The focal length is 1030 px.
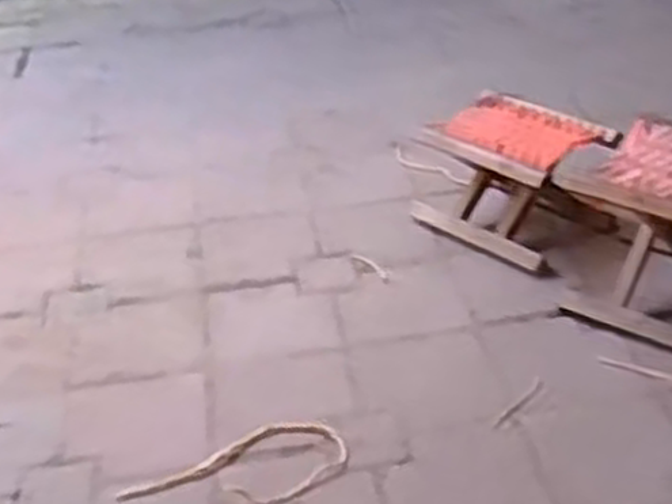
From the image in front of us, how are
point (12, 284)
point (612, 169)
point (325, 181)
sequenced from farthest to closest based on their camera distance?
point (325, 181), point (12, 284), point (612, 169)

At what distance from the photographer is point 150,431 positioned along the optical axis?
1.454 metres

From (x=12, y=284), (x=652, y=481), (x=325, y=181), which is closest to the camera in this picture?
(x=652, y=481)

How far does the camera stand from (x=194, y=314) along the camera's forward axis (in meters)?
1.686

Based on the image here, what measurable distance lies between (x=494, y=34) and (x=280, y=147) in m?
0.790

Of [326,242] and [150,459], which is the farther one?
[326,242]

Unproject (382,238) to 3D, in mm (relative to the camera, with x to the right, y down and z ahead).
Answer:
(83, -24, 1857)

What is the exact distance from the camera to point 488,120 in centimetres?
178.6

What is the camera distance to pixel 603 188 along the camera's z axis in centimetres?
150.5

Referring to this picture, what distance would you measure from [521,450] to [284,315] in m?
0.481

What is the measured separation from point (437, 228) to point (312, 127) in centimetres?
49.7

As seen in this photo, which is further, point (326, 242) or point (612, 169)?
point (326, 242)

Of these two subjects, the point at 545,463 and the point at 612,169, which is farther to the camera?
the point at 612,169

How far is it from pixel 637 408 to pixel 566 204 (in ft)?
1.589

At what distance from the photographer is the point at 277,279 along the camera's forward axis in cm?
175.8

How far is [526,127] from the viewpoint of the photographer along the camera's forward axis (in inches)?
69.47

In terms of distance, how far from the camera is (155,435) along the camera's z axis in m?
1.443

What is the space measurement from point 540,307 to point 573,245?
0.232m

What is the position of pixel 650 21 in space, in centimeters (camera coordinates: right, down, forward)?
(84.9, -62.3, 275.8)

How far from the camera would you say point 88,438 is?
145.3 cm

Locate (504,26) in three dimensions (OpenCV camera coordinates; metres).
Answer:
(0.442, -0.592, 2.700)

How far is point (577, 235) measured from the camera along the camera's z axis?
1811 millimetres

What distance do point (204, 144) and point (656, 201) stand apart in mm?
1070
